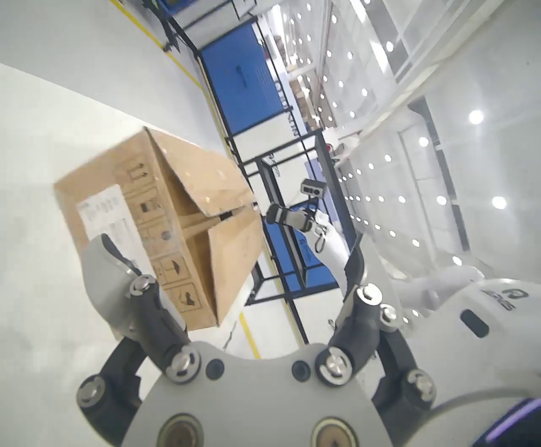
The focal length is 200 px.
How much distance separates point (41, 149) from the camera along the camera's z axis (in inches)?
9.28

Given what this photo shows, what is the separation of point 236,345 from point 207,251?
169.2 centimetres

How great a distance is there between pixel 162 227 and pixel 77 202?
0.382ft

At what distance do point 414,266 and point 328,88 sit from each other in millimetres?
5781

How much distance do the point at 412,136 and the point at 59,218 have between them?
634.4 centimetres

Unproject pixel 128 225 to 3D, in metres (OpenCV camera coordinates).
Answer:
(-0.147, -0.002, 0.224)

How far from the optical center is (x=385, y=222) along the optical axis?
244.91 inches

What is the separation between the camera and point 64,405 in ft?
0.578

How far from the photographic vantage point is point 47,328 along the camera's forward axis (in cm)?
19.0

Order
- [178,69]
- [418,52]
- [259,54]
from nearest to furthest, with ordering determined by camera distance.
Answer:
1. [178,69]
2. [259,54]
3. [418,52]

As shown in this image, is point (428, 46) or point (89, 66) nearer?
point (89, 66)

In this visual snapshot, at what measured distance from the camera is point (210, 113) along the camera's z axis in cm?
284.8

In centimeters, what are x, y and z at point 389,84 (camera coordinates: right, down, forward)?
(305.6, -333.6, 447.4)

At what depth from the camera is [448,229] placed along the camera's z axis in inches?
187.99

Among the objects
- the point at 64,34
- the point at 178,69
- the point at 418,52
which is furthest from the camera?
the point at 418,52

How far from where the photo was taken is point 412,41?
12.251 ft

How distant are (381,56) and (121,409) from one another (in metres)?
6.455

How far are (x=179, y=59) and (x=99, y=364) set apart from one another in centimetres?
320.7

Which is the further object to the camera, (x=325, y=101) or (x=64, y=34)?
(x=325, y=101)

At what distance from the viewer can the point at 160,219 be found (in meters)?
0.216

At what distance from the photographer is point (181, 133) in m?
1.910

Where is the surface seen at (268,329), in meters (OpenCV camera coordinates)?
(0.113, 1.215, 2.378)

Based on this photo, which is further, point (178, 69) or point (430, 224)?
point (430, 224)
